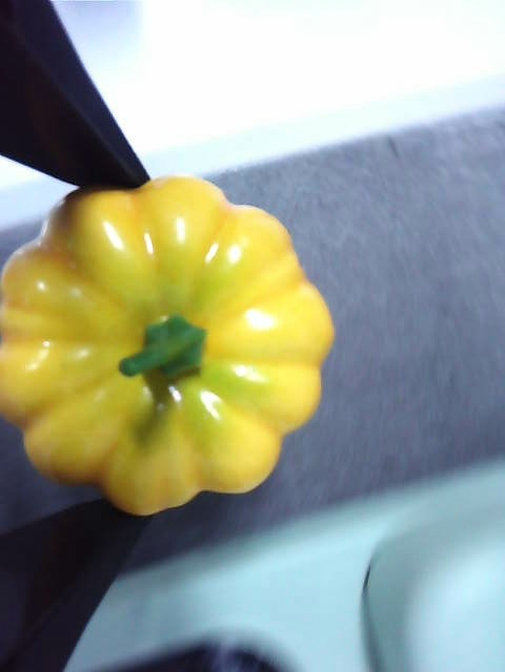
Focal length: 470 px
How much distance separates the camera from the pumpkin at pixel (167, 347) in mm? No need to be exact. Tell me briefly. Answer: Its depth is about 82 mm.
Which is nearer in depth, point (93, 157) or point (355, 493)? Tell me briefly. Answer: Point (93, 157), I think.
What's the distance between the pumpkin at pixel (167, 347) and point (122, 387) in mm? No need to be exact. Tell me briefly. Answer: approx 15 mm
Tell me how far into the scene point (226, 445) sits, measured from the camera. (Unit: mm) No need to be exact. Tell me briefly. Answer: Depth: 94 mm.
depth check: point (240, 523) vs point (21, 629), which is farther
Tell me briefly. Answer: That would be point (240, 523).
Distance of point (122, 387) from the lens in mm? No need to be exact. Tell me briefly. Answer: Depth: 90 mm.
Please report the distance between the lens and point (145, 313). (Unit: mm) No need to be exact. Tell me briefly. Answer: 90 mm.
